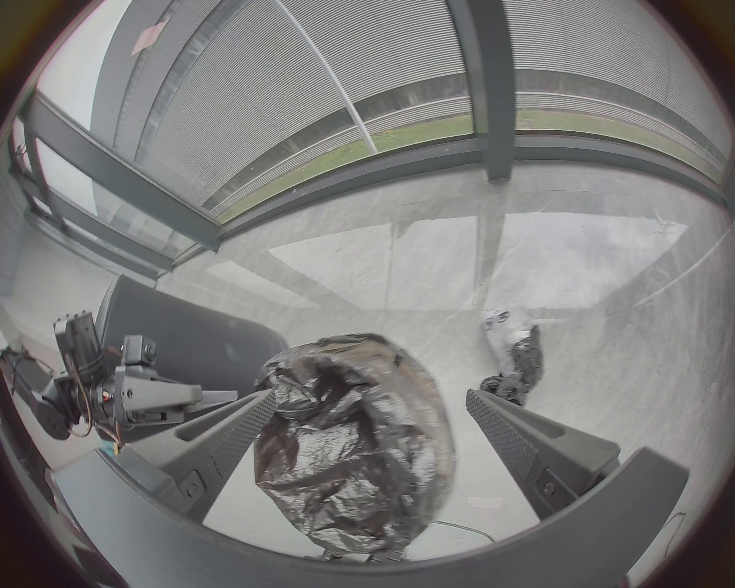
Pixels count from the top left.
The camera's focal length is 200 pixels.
**Tell me the distance from the camera to the surface at [362, 135]. (in centimetres)**
roughly 51.5 centimeters

**Between the surface at [325, 123] and the surface at [285, 189], how much farther out is the latter? (in centimetres)**
roughly 29.4 centimeters

**Which is closest to the camera between the surface at [500, 298] and the surface at [457, 430]?**
the surface at [457, 430]

